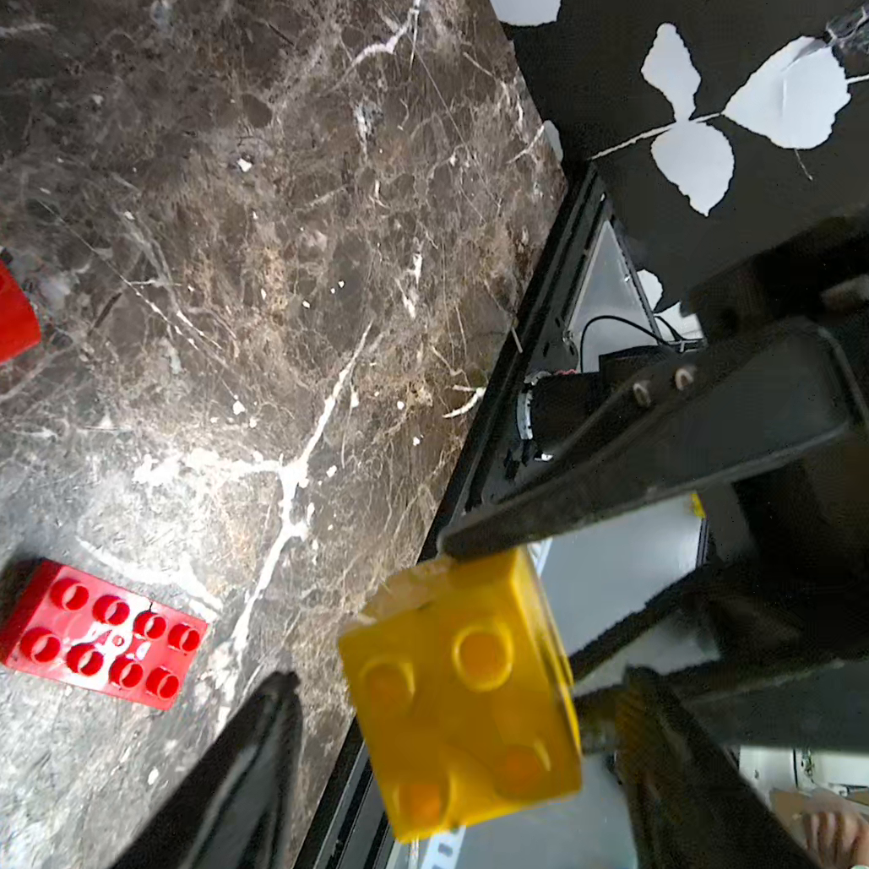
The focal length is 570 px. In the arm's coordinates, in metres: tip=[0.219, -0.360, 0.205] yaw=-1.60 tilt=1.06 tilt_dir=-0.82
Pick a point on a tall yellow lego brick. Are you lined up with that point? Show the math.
Tall yellow lego brick: at (458, 676)
Spot straight below the gripper: (452, 692)
Error right in the picture ≈ -0.006 m
Error up in the picture ≈ 0.005 m
Picture right, in the arm's axes = (cos(yaw), sin(yaw)) = (cos(-1.60), sin(-1.60)) = (-0.029, -1.000)
Picture up, in the arm's axes = (-sin(yaw), cos(yaw)) = (1.000, -0.029)
Move = error right · picture right + error up · picture up = -0.006 · (-0.029, -1.000) + 0.005 · (1.000, -0.029) = (0.005, 0.006) m
Target = tip + move = (0.219, -0.360) + (0.005, 0.006) = (0.224, -0.354) m
Distance to move = √(0.005² + 0.006²) = 0.008 m
Lined up (within 0.02 m)? 0.008 < 0.02, so yes
